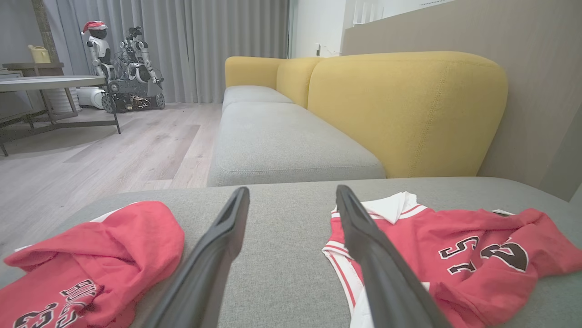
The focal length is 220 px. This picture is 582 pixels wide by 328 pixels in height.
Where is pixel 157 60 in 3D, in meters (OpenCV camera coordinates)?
(-1.907, -1.616, 3.087)

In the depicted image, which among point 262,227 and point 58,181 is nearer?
point 262,227

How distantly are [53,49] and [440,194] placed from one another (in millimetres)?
3626

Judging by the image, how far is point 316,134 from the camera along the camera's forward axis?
0.835 metres

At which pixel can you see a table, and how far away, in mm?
[45,83], 1316 mm

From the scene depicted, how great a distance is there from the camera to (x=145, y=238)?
0.769ft

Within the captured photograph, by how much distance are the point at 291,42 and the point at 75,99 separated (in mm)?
2847

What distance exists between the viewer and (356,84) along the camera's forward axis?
3.156 feet

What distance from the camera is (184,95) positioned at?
11.046ft

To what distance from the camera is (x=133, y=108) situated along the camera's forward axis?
2.686 m

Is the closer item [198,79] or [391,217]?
[391,217]

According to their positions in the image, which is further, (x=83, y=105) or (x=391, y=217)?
(x=83, y=105)

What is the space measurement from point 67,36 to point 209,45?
1821mm

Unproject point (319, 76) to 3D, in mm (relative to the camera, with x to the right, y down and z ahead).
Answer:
(178, -605, 1377)

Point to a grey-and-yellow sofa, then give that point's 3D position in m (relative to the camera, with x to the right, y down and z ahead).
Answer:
[291, 145], at (0.002, -0.093, 0.727)

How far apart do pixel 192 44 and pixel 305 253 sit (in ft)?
12.227

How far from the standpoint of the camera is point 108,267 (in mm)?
213

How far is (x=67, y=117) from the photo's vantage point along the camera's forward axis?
90.86 inches

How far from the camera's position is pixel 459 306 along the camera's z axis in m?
0.205
